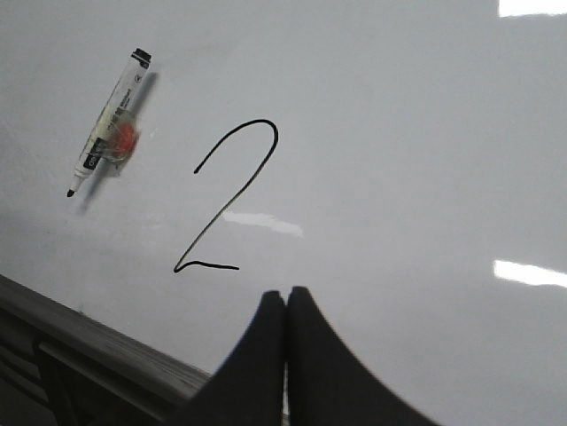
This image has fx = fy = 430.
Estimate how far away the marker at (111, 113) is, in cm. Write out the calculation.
Actual size ≈ 14.2 cm
Edges: (69, 196), (144, 52)
Apparent size = √((144 − 69)² + (196 − 52)²) = 162 px
Distance = focal length × actual size ÷ apparent size = 430 × 14.2 ÷ 162 = 37.7 cm
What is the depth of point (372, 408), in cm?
6.4
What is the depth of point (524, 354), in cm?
21.6
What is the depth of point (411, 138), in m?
0.27
